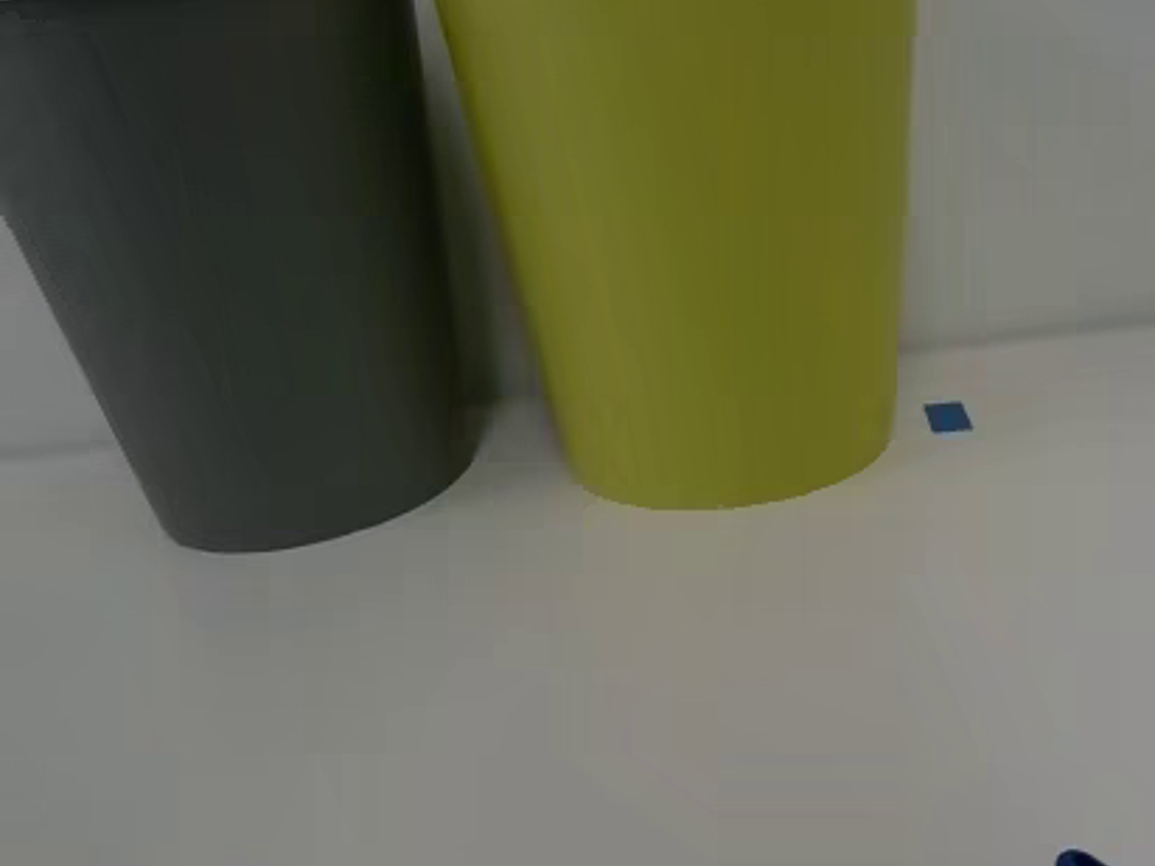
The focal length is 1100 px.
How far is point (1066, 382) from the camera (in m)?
0.55
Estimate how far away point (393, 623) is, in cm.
41.9
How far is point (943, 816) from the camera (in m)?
0.29
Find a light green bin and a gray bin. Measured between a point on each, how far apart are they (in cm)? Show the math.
Light green bin: pixel (710, 197), depth ~ 39.9 cm
Gray bin: pixel (253, 270), depth ~ 42.7 cm
Gap across the image ~ 17.8 cm
Depth gap = 42.7 - 39.9 = 2.8 cm
Distance = sqrt(gap across the image**2 + depth gap**2) = sqrt(17.8**2 + 2.8**2) = 18.0 cm
